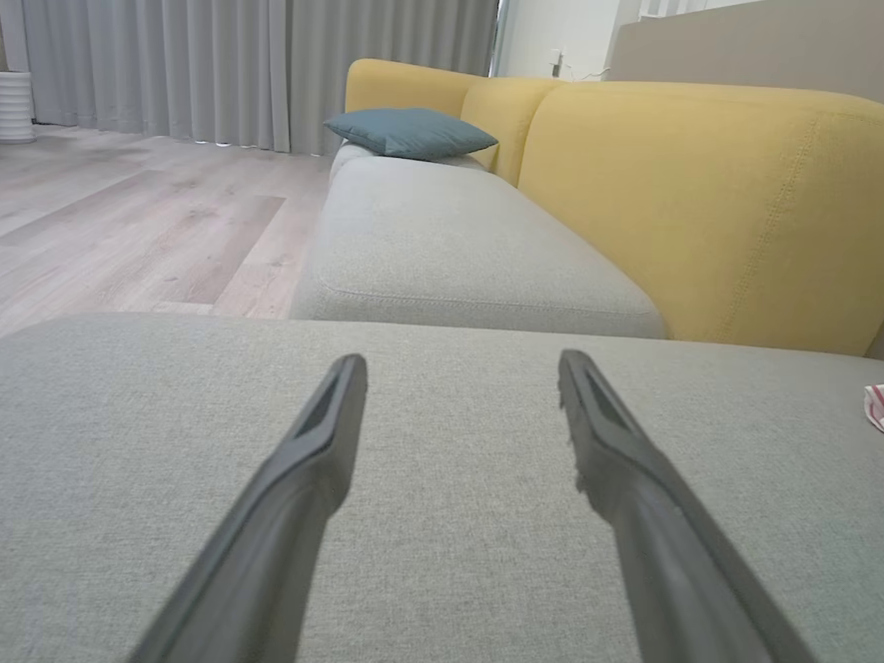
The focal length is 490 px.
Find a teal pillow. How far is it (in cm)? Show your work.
Pixel: (423, 135)
Edge pixels: (338, 134), (487, 134)
Size in the image = 487 - 338 = 149 px
Physical size ≈ 55.0 cm
Depth = focal length × physical size / size in the image = 490 × 55.0 / 149 = 180.9 cm
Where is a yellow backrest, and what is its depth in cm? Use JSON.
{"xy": [751, 195], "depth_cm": 66.4}
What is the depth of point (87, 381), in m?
0.34
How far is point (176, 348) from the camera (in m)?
0.40
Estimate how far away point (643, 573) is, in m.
0.07
